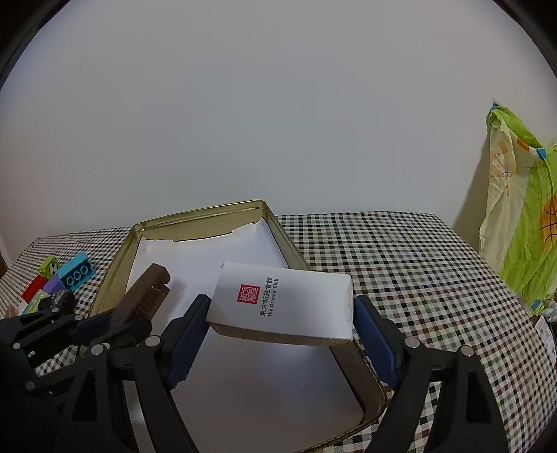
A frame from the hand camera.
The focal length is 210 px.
Which sits closer to the camera, point (259, 67) or point (318, 190), in this frame?
=> point (259, 67)
Which one is less deep in the scene, point (365, 273) or point (293, 162)?
=> point (365, 273)
What is the depth value of point (275, 386) (millimeters)? Digits only.
=> 129
